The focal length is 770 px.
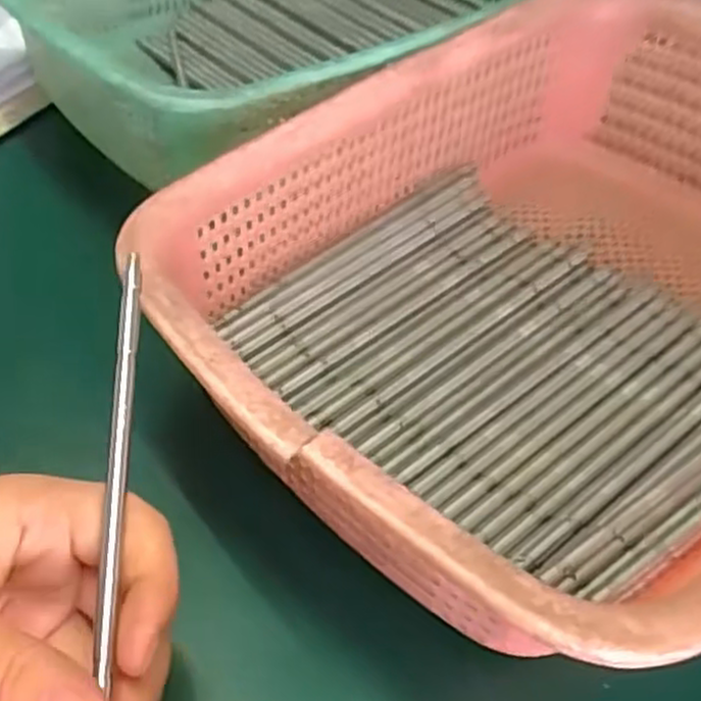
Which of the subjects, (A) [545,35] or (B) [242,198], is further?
(A) [545,35]

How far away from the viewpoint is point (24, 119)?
43.5 centimetres

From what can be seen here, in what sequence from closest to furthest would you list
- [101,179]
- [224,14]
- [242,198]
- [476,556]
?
[476,556] → [242,198] → [101,179] → [224,14]

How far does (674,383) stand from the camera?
305mm

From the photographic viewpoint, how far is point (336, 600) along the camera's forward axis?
262 mm

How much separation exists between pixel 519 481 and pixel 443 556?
76 millimetres

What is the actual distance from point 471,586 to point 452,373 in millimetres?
116

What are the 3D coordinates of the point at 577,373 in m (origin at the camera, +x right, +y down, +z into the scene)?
(0.076, 0.012, 0.303)

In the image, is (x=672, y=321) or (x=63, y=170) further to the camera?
(x=63, y=170)

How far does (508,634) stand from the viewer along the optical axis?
9.29 inches

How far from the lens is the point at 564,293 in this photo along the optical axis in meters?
0.335

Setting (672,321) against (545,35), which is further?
(545,35)

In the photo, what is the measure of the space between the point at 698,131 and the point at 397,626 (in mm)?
273

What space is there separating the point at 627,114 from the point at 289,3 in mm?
205

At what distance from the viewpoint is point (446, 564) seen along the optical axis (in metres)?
0.196

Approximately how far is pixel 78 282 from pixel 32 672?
10.10 inches

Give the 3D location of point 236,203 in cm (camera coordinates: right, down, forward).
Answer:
(-4.7, -5.3, 30.5)

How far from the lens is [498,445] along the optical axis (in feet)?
0.897

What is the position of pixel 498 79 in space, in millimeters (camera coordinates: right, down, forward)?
(57, -113, 390)

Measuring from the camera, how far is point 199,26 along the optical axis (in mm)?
483

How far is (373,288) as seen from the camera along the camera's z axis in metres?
0.336

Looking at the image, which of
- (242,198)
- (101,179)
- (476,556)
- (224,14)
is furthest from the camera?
(224,14)

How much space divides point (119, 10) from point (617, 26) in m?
0.261
